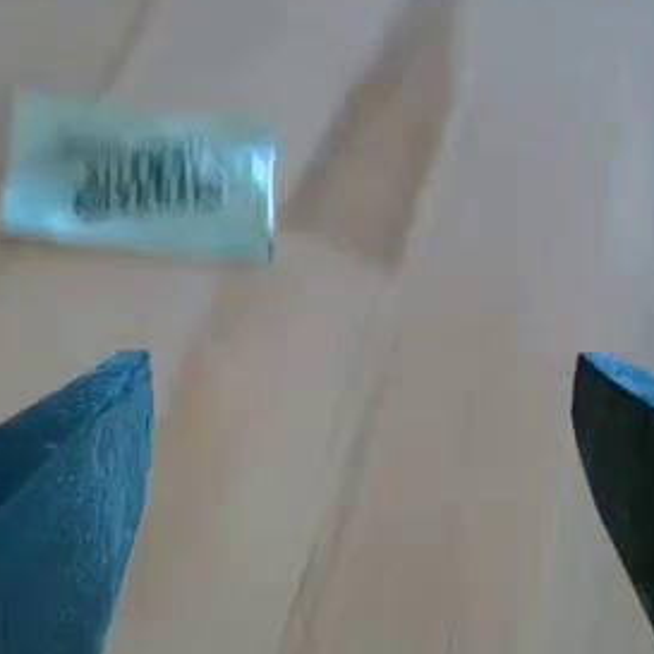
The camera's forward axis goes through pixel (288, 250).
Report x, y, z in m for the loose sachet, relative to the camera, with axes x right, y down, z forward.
(-0.036, -0.017, 0.181)
